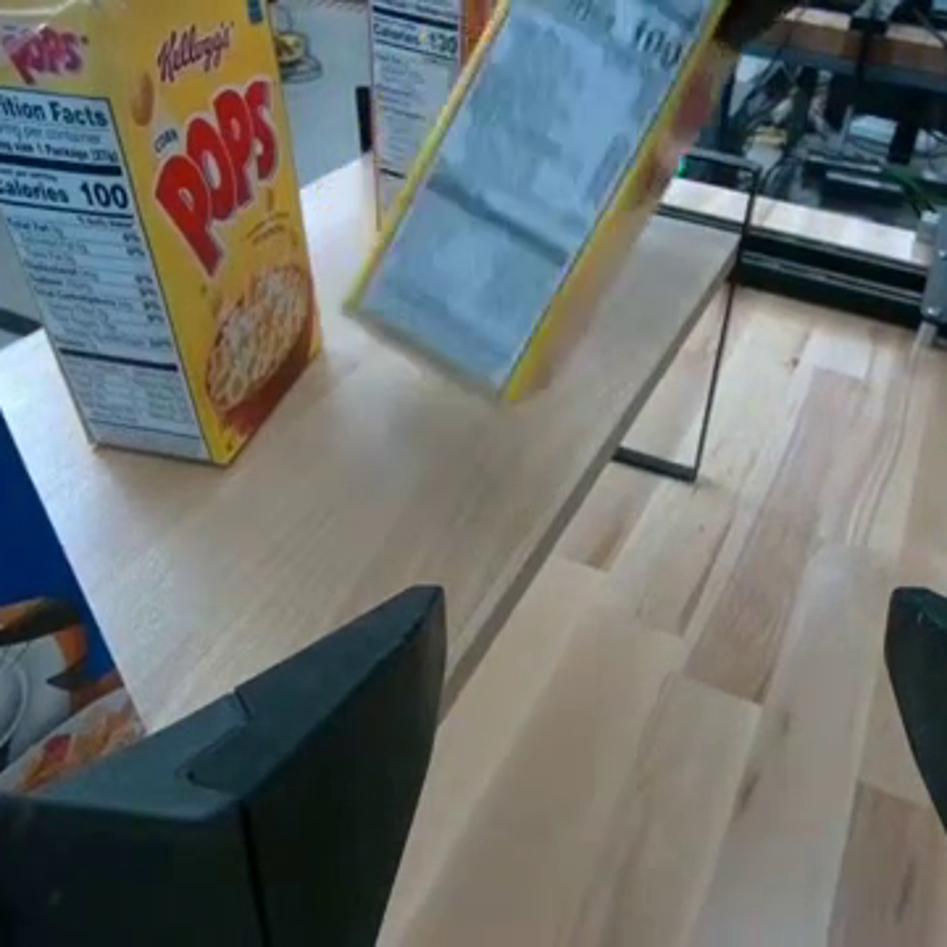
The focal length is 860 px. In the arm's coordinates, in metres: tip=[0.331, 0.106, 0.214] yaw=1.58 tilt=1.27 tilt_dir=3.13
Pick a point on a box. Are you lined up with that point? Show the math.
Box: at (117, 101)
Going straight down, the gripper lands: below the image
Gap right in the image ≈ -0.113 m
Gap up in the image ≈ 0.112 m
Image right, in the arm's axes = (cos(yaw), sin(yaw)) = (cos(1.58), sin(1.58)) = (-0.009, 1.000)
Image up, in the arm's axes = (-sin(yaw), cos(yaw)) = (-1.000, -0.009)
Move = gap right × image right + gap up × image up = -0.113 × (-0.009, 1.000) + 0.112 × (-1.000, -0.009) = (-0.111, -0.114) m
Goal = tip + move = (0.331, 0.106) + (-0.111, -0.114) = (0.220, -0.008) m
Length of the move = √((-0.111)² + (-0.114)²) = 0.159 m
Lined up (within 0.02 m)? 0.159 ≥ 0.02, so no
